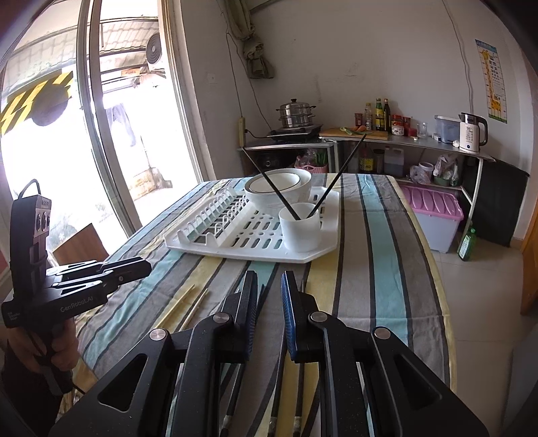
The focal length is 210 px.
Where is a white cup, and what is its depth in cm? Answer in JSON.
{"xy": [301, 235], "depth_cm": 32.5}
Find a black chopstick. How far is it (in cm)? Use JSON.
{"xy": [294, 214], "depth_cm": 35.6}
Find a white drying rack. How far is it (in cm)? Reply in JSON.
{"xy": [225, 234], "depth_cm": 42.4}
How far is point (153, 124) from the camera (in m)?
2.464
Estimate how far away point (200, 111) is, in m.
1.164
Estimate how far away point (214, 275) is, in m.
0.344
